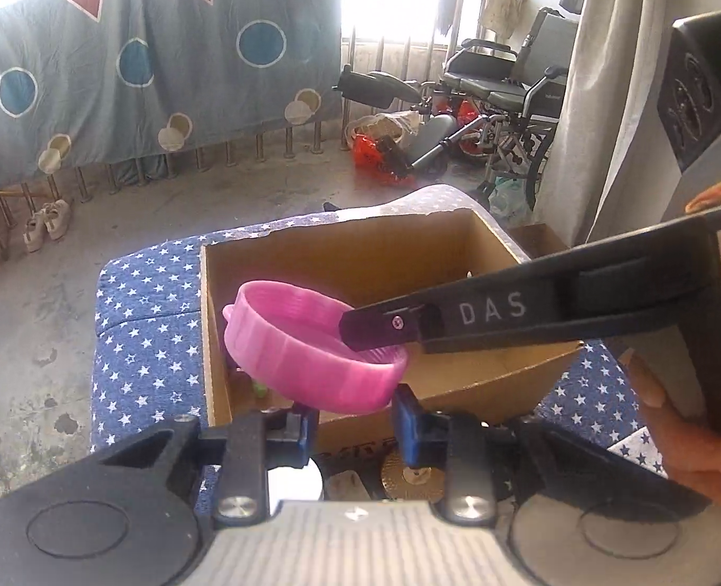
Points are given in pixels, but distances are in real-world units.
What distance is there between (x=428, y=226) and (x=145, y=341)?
14.31 inches

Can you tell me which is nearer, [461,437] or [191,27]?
[461,437]

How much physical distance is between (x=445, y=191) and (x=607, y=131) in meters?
0.680

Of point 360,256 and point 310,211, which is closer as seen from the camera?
point 360,256

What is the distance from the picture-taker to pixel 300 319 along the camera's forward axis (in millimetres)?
171

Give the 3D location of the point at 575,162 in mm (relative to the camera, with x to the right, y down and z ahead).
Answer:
(704, -427, 1103)

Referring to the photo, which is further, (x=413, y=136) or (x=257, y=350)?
(x=413, y=136)

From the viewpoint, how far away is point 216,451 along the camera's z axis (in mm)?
90

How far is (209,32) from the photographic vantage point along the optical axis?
1289mm

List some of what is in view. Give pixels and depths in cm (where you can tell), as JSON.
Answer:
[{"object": "white charger", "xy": [345, 487], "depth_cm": 28.7}, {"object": "gold lid", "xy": [413, 478], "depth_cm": 30.0}, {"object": "white bottle", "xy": [294, 484]}, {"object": "star-patterned cloth", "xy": [140, 310], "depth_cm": 45.3}, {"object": "open cardboard box", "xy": [351, 235], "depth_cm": 42.9}, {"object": "wheelchair", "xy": [504, 98], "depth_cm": 125.0}]

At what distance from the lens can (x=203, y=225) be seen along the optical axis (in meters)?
1.454

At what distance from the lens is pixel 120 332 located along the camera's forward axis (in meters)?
0.427

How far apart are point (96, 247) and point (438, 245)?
1.438 meters

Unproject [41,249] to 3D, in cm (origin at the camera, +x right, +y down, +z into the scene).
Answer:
(-137.8, -19.5, 129.1)

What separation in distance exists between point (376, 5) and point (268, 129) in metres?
0.805

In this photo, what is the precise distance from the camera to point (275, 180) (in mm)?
1738

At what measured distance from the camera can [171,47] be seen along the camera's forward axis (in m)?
1.269

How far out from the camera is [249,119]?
64.45 inches
